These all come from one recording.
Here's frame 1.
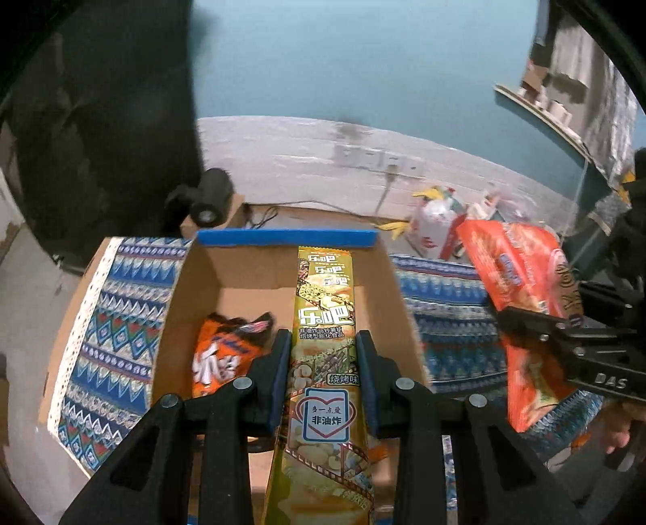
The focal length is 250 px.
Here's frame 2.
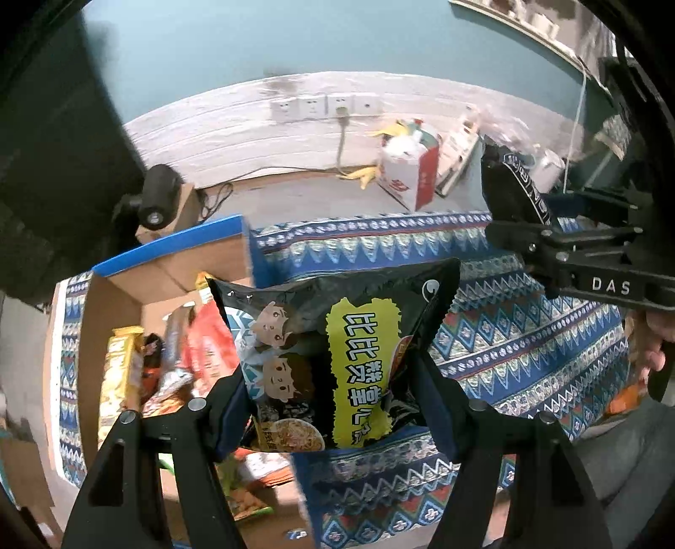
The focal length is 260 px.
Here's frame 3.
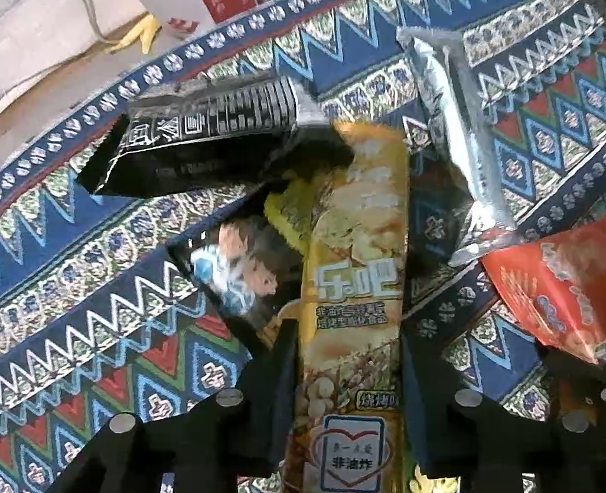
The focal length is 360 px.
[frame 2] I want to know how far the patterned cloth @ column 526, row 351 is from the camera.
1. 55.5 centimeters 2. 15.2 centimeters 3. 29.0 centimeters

3

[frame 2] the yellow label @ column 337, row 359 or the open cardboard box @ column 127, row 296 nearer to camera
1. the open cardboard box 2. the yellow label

2

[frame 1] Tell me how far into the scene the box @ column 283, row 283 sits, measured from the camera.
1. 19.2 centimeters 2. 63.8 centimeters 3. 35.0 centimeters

3

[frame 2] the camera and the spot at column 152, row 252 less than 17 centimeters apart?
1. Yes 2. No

2

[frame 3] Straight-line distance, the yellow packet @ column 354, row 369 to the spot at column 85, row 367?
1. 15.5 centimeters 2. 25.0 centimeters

1

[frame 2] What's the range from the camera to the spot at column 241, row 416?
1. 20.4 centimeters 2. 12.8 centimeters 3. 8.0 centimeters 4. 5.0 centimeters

3

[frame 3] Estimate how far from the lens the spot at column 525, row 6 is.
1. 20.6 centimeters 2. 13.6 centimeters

1

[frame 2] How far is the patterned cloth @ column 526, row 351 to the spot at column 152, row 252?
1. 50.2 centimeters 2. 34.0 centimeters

1

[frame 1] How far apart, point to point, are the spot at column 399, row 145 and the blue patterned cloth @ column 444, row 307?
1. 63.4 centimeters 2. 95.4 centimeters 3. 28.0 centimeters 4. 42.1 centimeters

1

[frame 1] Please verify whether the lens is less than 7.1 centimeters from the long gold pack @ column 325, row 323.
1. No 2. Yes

1

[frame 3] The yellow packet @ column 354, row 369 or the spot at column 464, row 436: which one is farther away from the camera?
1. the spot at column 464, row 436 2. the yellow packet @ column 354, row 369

2

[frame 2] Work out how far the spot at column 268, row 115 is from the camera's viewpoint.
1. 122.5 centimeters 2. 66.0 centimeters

2

